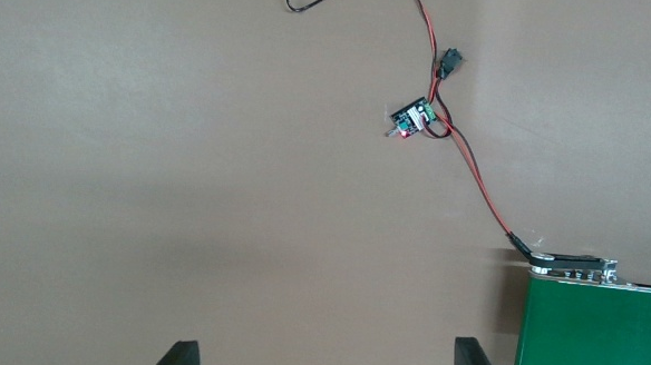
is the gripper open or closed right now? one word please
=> open
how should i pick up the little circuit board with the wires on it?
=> hold it gently by its edges and avoid tugging on the wires.
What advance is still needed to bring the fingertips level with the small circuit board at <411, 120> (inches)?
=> 15.8 in
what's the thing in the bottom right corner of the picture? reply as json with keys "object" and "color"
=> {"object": "box-like item with a metal top edge", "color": "green"}
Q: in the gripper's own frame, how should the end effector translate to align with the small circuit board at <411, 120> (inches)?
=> right: 3.1 in, up: 4.4 in
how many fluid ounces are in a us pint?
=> 16 fluid ounces
